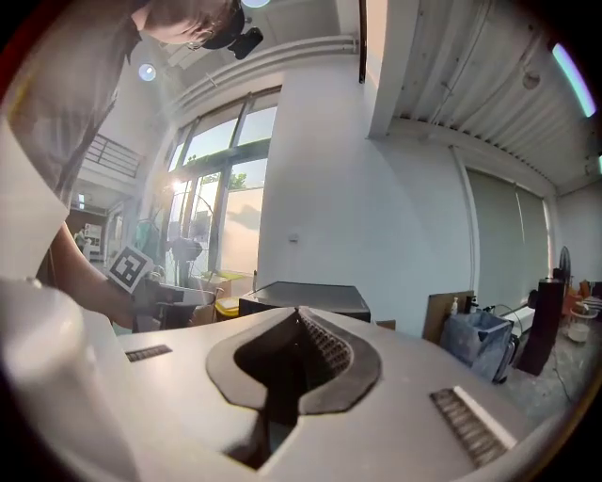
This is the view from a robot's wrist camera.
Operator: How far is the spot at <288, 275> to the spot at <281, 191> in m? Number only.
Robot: 0.9
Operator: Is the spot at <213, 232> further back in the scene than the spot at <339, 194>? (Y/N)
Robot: Y
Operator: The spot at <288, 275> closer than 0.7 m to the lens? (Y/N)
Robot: N
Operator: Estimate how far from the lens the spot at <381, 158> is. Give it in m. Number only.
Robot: 1.3
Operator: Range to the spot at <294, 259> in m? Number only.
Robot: 1.4
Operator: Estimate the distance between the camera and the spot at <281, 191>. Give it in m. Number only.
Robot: 1.5
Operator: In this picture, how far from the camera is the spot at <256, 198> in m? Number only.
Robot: 2.0
